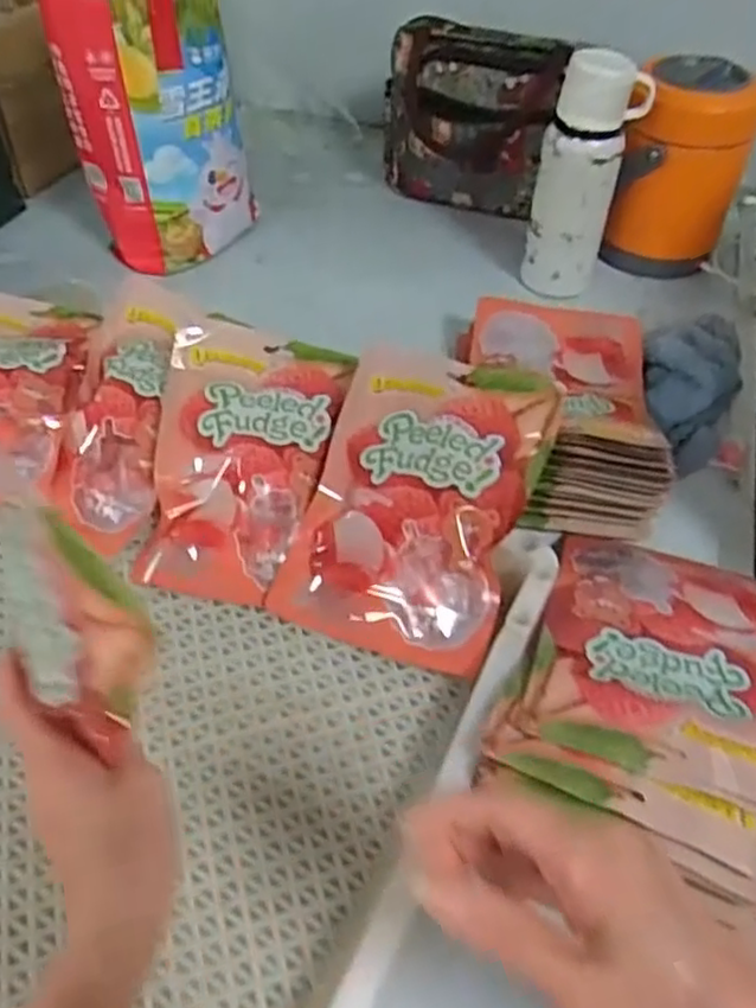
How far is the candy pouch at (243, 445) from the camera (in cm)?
58.8
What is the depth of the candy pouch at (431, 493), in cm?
54.2
